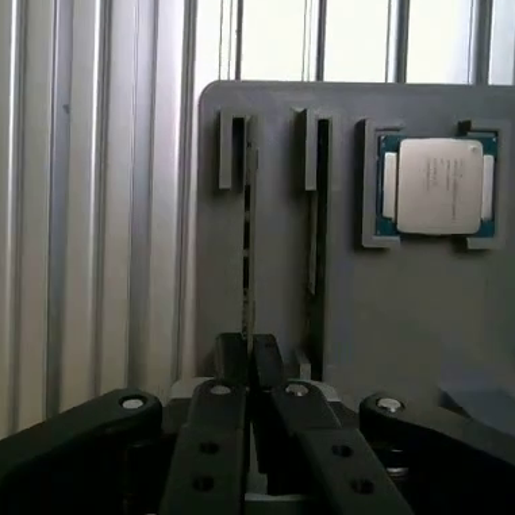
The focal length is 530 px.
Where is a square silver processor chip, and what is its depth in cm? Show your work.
Position in the image: (438, 203)
Edges: (438, 235), (441, 139)
Apparent size = √((441 − 438)² + (235 − 139)²) = 96 px
Actual size ≈ 4.2 cm
Distance from the camera = focal length × actual size / apparent size = 530 × 4.2 / 96 = 23.2 cm
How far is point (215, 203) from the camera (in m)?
0.250
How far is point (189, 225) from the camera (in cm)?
25.4
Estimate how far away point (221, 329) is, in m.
0.251
